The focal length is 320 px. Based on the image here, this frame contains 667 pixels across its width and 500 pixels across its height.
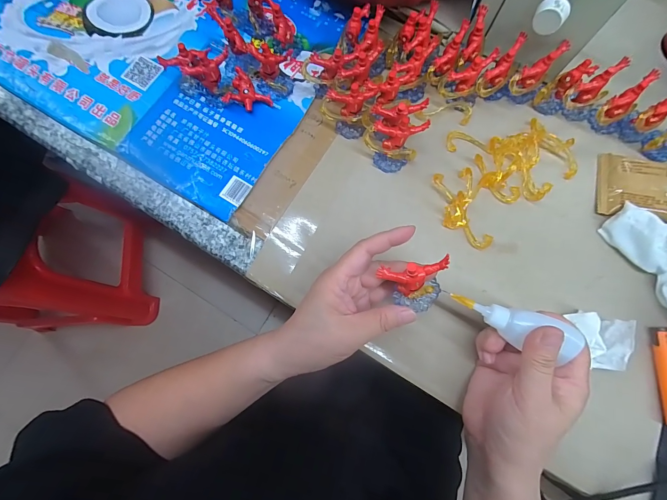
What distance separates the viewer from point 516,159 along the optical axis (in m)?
0.32

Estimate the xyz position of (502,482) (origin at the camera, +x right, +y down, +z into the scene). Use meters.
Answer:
(0.122, 0.169, 0.236)

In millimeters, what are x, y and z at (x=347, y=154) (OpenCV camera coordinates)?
(14, -98, 329)

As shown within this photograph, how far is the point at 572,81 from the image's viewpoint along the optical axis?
0.32 m

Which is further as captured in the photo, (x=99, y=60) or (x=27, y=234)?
(x=27, y=234)

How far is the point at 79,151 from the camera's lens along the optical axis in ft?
1.10

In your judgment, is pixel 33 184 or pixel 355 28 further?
pixel 33 184

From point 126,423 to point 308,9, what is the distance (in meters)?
0.46

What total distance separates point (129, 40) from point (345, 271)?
0.37m

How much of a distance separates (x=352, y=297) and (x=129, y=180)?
0.864 feet

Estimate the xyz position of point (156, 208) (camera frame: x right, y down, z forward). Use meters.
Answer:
(-0.181, -0.042, 0.321)

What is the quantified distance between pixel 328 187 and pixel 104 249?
111.1 cm

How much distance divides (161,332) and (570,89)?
1.17m

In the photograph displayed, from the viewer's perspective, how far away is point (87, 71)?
13.57 inches

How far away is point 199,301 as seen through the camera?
3.514 ft

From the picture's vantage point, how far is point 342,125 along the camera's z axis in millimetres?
335

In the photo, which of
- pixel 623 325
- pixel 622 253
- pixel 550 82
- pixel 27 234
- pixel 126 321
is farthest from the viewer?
pixel 126 321

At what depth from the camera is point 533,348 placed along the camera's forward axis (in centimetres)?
22.5

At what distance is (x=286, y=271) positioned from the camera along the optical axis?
307mm

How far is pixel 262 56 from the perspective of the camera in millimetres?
307

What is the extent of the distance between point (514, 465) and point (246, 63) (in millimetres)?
421

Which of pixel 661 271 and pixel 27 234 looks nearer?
pixel 661 271

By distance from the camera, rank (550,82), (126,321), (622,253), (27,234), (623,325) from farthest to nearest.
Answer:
(126,321) → (27,234) → (550,82) → (622,253) → (623,325)
